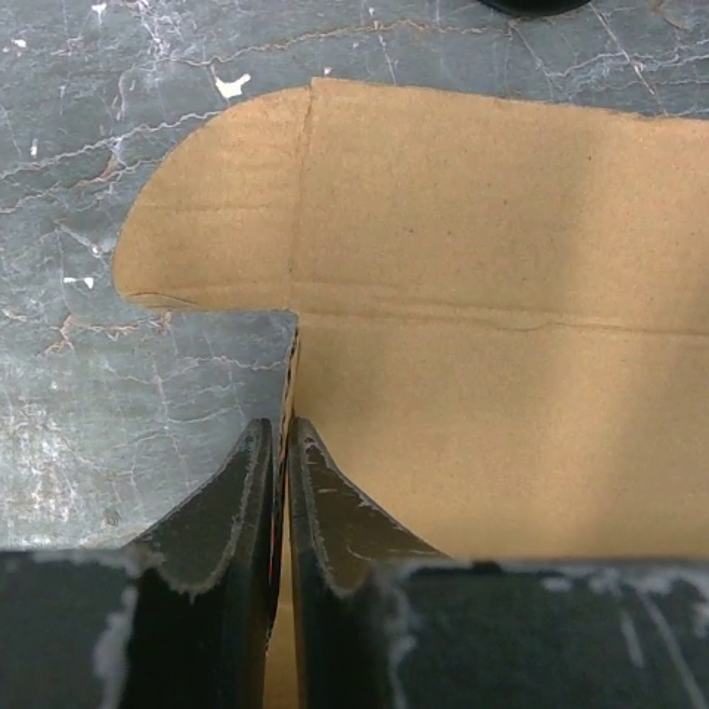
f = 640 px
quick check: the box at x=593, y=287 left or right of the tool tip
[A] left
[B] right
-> B
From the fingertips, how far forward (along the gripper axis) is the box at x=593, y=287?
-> 0.9 inches
